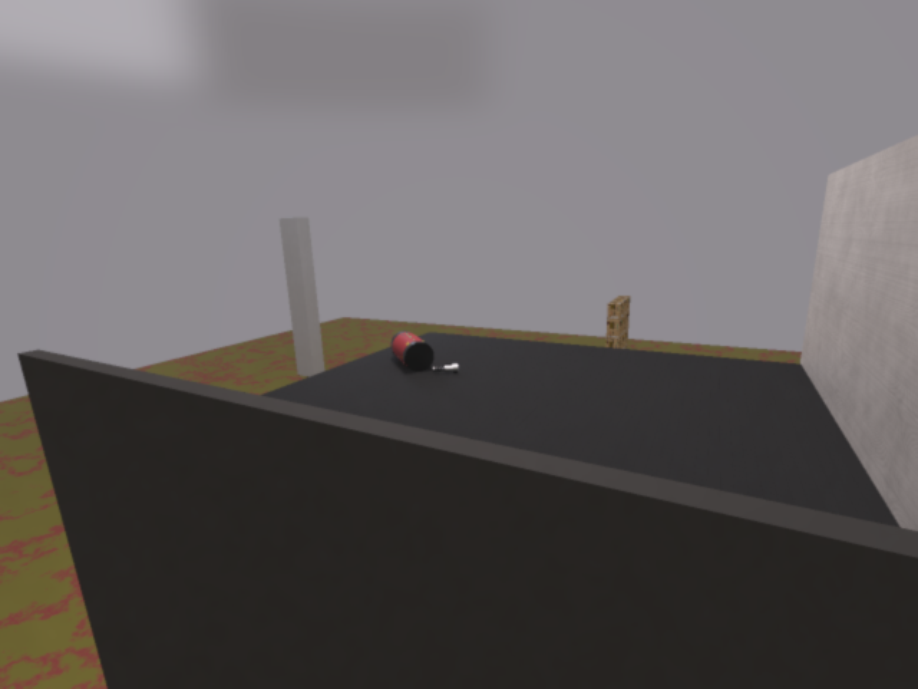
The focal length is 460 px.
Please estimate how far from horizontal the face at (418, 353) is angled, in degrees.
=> 90
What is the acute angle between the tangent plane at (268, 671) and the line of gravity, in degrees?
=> 0
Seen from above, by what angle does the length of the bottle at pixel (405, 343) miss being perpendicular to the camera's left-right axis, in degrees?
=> 21
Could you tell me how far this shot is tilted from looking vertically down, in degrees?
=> 76
